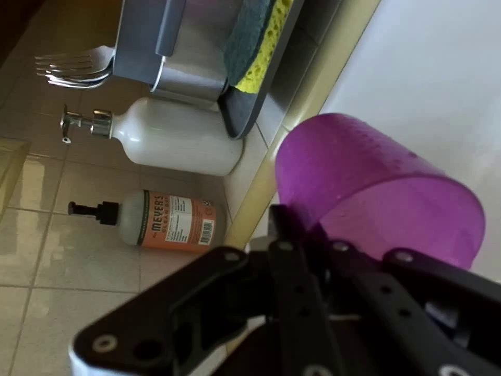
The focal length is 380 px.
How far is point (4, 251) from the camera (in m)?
0.423
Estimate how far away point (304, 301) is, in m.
0.093
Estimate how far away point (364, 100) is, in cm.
34.2
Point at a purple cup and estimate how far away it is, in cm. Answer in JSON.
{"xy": [346, 156], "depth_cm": 14.5}
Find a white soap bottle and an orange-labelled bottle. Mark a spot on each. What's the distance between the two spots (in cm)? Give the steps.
White soap bottle: pixel (182, 137), depth ≈ 43.7 cm
Orange-labelled bottle: pixel (174, 222), depth ≈ 45.4 cm
Difference in the image plane ≈ 9.9 cm
Depth difference = 45.4 - 43.7 = 1.7 cm
Distance = sqrt(difference in the image plane^2 + depth difference^2) = sqrt(9.9^2 + 1.7^2) = 10.0 cm
